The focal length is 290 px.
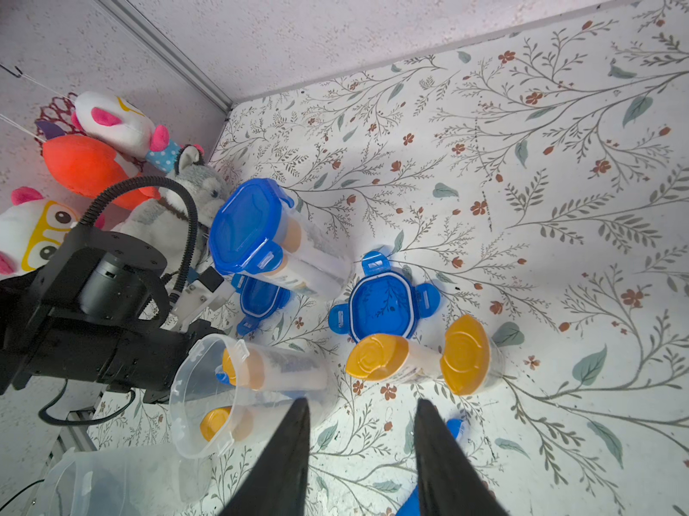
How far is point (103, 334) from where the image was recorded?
256mm

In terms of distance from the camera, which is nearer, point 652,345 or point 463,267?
point 652,345

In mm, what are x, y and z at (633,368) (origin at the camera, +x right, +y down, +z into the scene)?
(213, 76, 200)

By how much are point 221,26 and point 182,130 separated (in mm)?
253

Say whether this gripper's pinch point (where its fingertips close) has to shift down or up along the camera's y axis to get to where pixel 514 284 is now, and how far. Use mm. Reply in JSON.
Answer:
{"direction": "up", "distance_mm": 26}

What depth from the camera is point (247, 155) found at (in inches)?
23.92

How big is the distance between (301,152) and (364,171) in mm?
155

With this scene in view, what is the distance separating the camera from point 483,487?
6.1 centimetres

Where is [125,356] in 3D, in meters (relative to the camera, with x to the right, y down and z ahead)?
(-0.193, 0.081, 0.269)

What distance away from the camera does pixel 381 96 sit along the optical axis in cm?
44.5

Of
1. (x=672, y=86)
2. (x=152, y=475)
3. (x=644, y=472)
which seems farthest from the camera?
(x=152, y=475)

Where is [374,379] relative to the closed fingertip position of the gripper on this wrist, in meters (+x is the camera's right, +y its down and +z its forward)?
(0.014, 0.027, 0.096)

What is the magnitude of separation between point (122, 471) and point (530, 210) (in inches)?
19.27

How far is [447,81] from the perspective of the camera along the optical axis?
0.382m

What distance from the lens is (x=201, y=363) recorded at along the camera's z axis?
0.858 feet

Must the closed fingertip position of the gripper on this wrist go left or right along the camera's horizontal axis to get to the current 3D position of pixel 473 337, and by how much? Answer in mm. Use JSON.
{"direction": "right", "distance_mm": 67}

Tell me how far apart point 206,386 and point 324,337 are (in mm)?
136

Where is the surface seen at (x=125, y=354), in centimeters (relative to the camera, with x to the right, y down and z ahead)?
(-19.2, 7.9, 26.9)

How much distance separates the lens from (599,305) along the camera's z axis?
222mm

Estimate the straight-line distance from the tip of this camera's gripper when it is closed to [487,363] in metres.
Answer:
0.101

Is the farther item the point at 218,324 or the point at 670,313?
the point at 218,324

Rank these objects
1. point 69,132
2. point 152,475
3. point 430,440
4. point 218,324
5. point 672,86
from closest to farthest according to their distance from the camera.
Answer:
point 430,440
point 672,86
point 152,475
point 218,324
point 69,132

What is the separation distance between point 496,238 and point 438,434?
0.825 ft

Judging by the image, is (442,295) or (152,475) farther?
(152,475)

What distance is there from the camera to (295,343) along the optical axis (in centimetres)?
38.0

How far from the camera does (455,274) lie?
0.963 ft

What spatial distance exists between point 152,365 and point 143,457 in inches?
5.69
